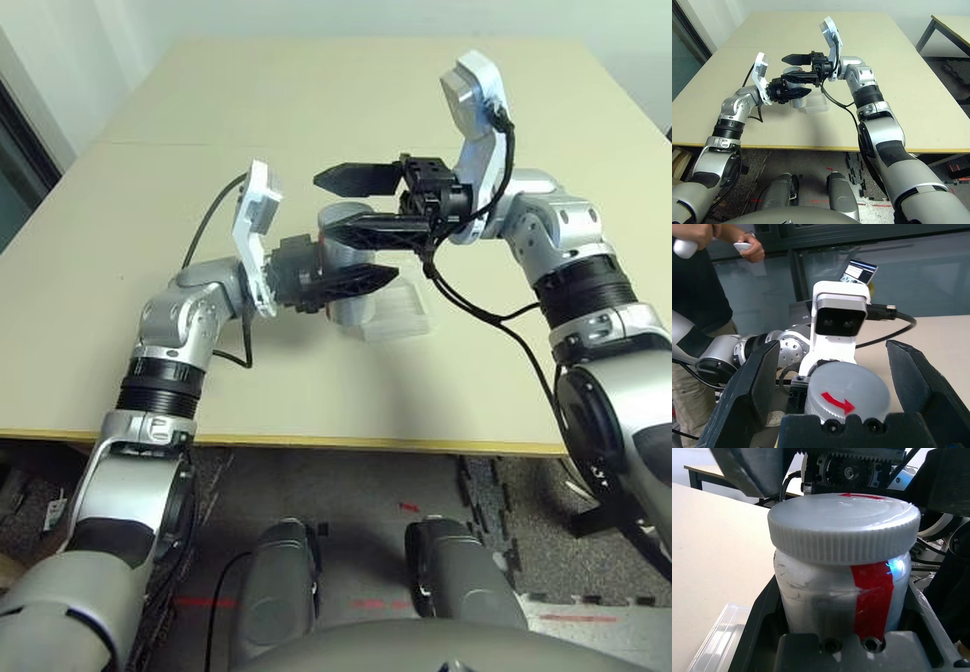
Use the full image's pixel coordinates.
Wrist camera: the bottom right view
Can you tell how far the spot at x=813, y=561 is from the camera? 61mm
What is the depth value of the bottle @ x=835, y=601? 66mm
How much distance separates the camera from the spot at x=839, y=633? 73mm
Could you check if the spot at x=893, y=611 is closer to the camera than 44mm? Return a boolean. false
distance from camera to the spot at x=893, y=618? 75mm
